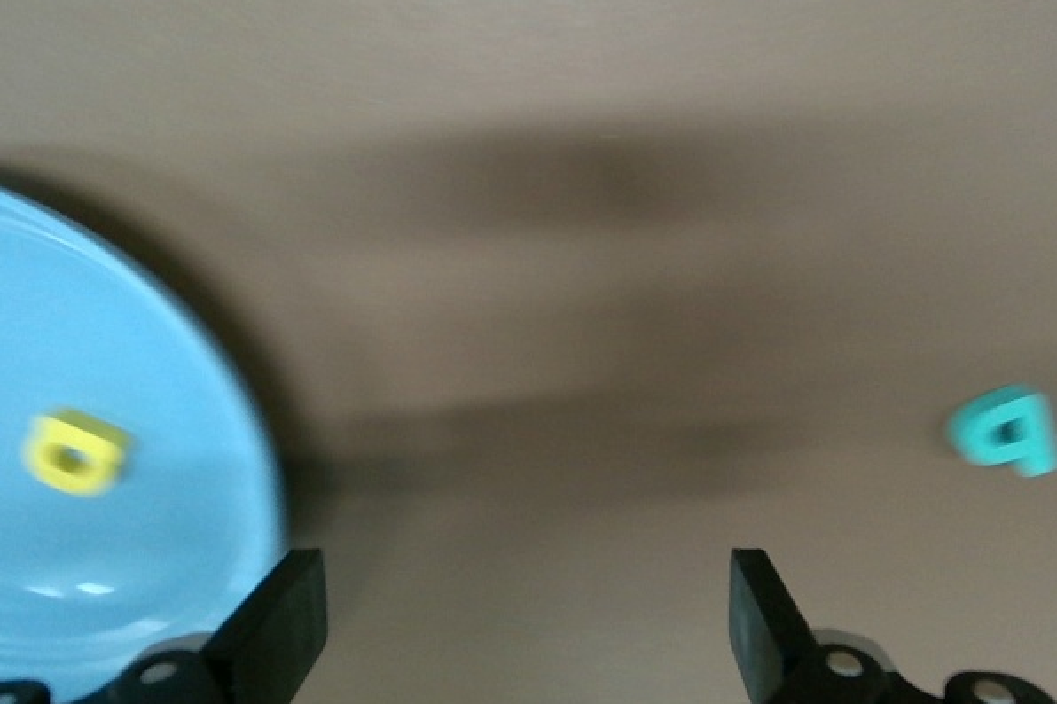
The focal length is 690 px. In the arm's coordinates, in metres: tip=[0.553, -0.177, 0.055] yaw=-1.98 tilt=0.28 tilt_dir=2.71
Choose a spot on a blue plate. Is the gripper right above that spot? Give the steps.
Blue plate: at (144, 385)
Spot straight below the gripper: (541, 428)
Offset right in the picture ≈ -0.121 m
Offset up in the picture ≈ 0.020 m
Picture right, in the arm's axes = (cos(yaw), sin(yaw)) = (cos(-1.98), sin(-1.98)) = (-0.398, -0.917)
Picture up, in the arm's axes = (-sin(yaw), cos(yaw)) = (0.917, -0.398)
Move = offset right × picture right + offset up × picture up = -0.121 × (-0.398, -0.917) + 0.020 × (0.917, -0.398) = (0.066, 0.103) m
New position = tip + move = (0.553, -0.177) + (0.066, 0.103) = (0.619, -0.074) m
Length of the move = √(0.066² + 0.103²) = 0.122 m
Lined up (within 0.02 m)? 0.122 ≥ 0.02, so no
